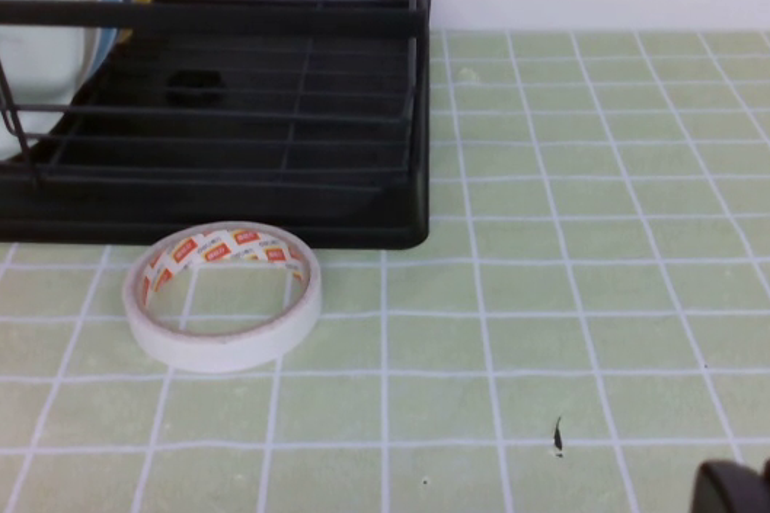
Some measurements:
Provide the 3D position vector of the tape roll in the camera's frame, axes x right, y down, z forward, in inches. (-2.9, 1.1, 14.6)
